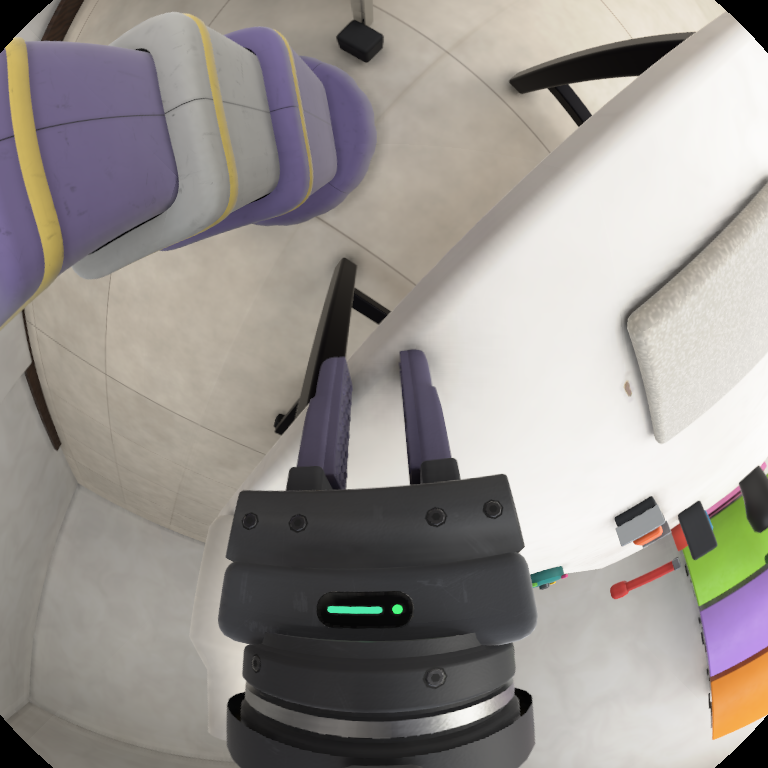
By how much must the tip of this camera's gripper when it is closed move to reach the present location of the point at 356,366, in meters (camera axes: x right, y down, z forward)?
(-0.009, -0.002, 0.015)

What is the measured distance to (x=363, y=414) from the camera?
15.1cm

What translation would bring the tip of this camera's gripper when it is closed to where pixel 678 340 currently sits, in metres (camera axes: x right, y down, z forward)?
(0.150, -0.015, -0.030)

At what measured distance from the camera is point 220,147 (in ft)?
0.484

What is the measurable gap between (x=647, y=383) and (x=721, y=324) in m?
0.062

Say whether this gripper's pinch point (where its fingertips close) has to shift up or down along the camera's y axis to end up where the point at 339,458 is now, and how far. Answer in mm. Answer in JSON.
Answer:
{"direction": "down", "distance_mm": 30}

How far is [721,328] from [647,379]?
61 millimetres

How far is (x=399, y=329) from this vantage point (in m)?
0.126

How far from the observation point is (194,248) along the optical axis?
77.6cm

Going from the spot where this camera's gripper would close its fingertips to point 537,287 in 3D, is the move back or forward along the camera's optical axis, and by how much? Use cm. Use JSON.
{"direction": "back", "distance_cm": 2.7}

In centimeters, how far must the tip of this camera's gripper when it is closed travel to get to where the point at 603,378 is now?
12.5

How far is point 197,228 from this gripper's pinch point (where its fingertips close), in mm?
178

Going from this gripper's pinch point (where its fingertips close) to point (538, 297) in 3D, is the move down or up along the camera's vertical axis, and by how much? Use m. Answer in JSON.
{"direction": "up", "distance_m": 0.027}

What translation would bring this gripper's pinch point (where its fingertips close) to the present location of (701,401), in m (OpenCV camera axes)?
(0.235, 0.020, 0.006)

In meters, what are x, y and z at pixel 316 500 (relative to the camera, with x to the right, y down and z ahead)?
(-0.016, 0.028, 0.068)

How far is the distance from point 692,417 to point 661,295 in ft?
0.466

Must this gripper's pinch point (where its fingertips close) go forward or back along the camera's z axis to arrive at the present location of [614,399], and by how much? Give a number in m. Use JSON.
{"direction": "forward", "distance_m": 0.020}

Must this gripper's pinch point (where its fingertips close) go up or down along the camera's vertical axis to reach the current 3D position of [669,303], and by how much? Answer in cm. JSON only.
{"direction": "up", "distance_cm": 2.9}

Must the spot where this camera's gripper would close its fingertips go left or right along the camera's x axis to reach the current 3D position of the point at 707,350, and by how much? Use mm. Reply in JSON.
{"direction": "right", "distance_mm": 190}

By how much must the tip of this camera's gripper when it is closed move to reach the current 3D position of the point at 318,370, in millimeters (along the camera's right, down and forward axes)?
(-99, -14, 340)
